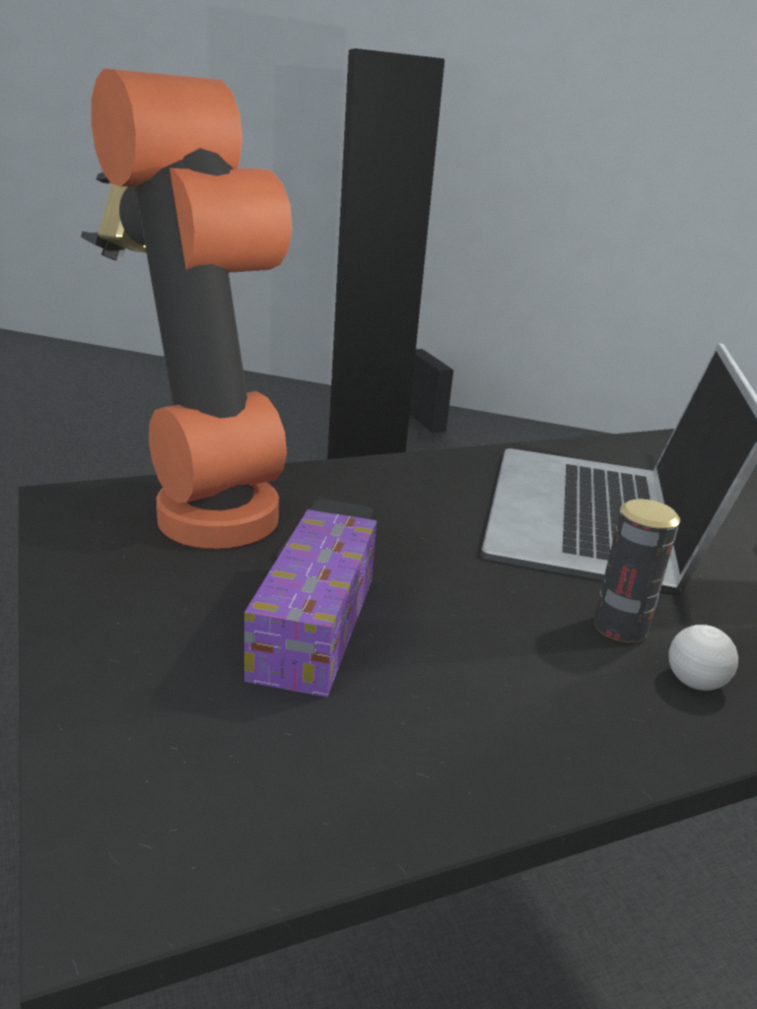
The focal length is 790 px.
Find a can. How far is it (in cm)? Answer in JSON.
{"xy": [635, 570], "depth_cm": 72.6}
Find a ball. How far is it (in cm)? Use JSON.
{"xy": [703, 657], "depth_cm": 67.9}
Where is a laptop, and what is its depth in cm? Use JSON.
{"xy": [587, 496], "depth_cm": 103.1}
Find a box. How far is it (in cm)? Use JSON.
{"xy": [309, 604], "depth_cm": 65.5}
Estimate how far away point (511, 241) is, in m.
3.14
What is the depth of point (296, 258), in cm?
342.6
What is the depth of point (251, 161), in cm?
330.7
